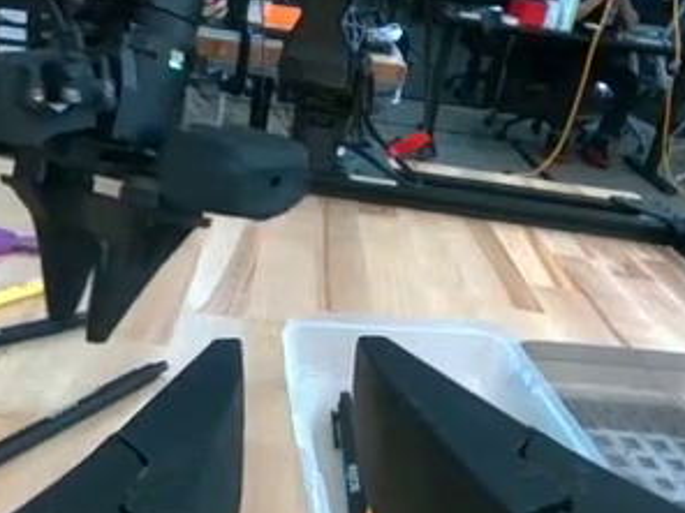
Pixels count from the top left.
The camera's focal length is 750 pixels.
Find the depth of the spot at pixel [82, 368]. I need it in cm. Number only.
40.0

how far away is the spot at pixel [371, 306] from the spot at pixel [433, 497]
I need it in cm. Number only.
46.9

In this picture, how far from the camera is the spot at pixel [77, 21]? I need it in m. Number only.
0.298

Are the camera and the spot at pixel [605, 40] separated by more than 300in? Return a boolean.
False

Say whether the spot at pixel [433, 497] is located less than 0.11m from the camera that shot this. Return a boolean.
True

